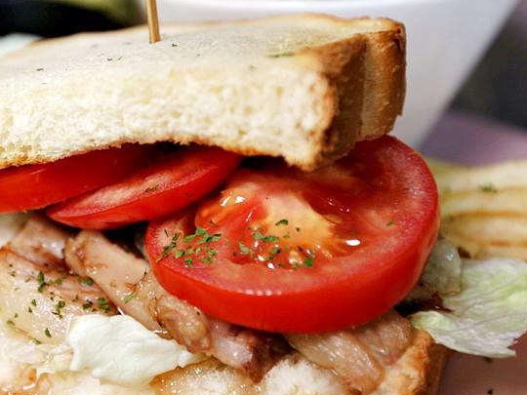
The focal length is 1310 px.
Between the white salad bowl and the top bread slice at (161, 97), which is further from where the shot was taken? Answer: the white salad bowl
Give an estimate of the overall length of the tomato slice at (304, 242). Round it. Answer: 0.06 metres
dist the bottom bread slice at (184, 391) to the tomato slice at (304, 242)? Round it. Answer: 0.04 metres
